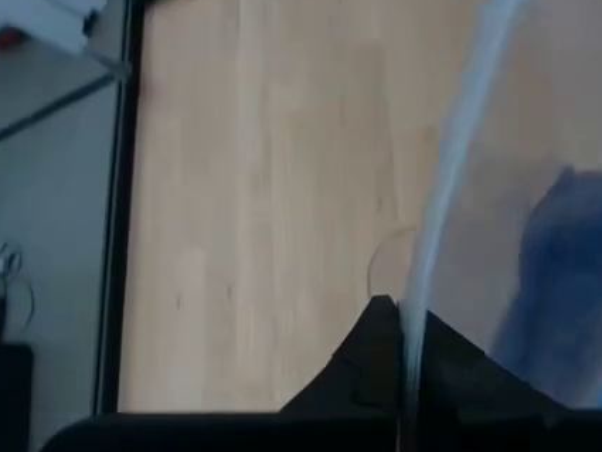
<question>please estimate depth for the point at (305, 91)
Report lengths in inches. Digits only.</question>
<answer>18.3</answer>
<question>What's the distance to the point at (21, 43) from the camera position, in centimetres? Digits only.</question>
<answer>278.4</answer>
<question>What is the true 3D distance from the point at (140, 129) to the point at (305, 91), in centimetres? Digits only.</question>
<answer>24.8</answer>
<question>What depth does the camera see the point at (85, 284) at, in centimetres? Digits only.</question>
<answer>196.6</answer>
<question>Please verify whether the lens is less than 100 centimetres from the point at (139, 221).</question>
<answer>Yes.</answer>
